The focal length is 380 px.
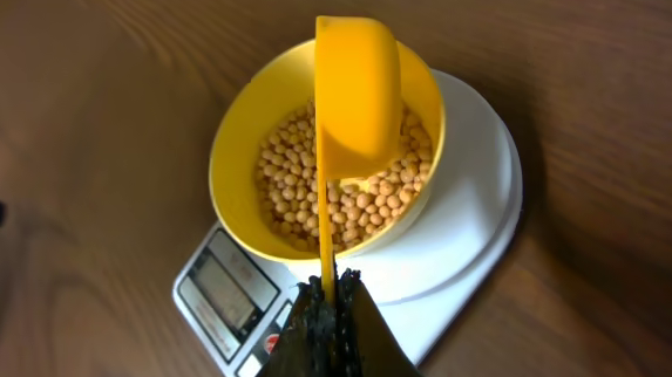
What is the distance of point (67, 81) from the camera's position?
0.448 metres

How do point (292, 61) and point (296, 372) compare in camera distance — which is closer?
point (296, 372)

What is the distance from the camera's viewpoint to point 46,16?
544 millimetres

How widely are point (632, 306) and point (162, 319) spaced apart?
0.280 m

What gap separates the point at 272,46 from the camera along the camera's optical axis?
33.5cm

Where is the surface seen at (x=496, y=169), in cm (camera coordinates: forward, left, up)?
(18.5, -7.7, 0.9)

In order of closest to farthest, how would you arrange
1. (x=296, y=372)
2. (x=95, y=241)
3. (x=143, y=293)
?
(x=296, y=372), (x=143, y=293), (x=95, y=241)

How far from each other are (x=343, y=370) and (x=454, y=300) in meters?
0.136

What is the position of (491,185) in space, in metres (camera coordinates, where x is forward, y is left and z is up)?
(0.183, -0.074, 0.002)

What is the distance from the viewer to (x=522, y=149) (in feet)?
0.731

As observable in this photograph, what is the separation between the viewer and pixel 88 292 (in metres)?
0.308

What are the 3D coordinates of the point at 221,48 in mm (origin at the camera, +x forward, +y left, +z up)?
(361, 111, 136)

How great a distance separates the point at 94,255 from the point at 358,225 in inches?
10.21

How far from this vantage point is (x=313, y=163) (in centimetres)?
20.9

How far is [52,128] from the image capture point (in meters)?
0.422

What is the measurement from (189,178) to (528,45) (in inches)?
10.55

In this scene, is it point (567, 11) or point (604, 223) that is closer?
point (604, 223)

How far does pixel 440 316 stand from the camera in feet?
0.609

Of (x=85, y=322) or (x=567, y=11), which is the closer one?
(x=567, y=11)

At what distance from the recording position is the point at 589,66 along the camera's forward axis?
226mm

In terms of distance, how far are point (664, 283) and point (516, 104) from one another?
0.116m

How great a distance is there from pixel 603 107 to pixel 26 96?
2.016ft

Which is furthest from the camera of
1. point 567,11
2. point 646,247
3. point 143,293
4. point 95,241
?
point 95,241
